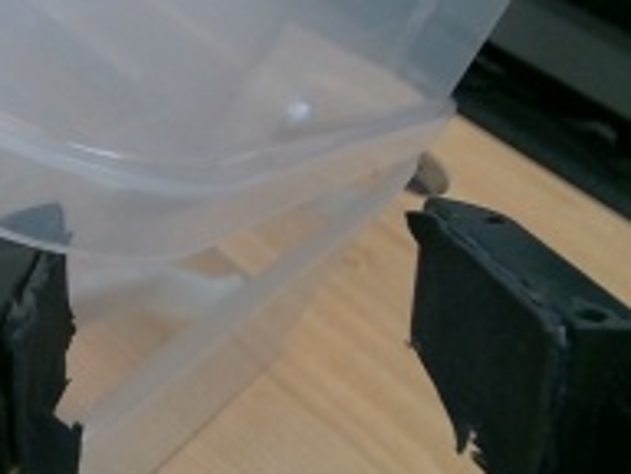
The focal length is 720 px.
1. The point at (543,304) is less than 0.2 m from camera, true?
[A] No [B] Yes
B
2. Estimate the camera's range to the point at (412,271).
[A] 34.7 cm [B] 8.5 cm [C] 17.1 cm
A
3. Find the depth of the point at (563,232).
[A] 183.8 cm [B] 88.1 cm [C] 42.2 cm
C
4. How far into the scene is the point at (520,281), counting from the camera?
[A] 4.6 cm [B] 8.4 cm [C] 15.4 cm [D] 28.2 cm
B
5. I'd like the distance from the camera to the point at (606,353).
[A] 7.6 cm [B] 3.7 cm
A
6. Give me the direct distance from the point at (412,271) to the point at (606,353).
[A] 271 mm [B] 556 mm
A
